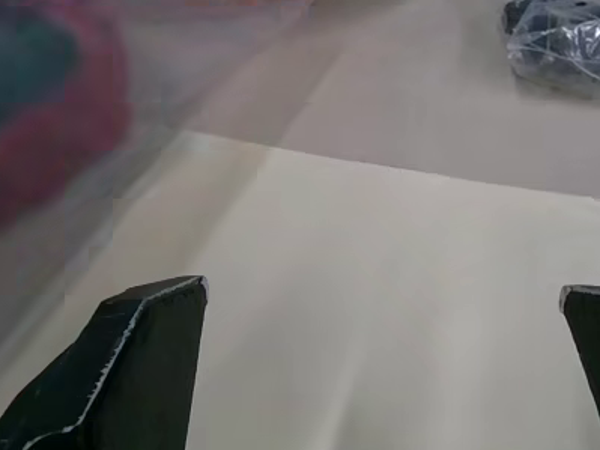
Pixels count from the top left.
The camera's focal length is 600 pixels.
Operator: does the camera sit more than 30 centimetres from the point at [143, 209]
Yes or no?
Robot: No.
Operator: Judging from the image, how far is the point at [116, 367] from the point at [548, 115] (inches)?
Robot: Approximately 11.3 inches.
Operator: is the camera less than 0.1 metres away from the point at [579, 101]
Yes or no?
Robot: No.
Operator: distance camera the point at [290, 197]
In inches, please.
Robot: Approximately 9.8 inches.
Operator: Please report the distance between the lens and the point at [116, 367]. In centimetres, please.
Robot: The depth is 6.4 centimetres.
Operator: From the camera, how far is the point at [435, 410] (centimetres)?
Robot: About 17.2 centimetres from the camera.
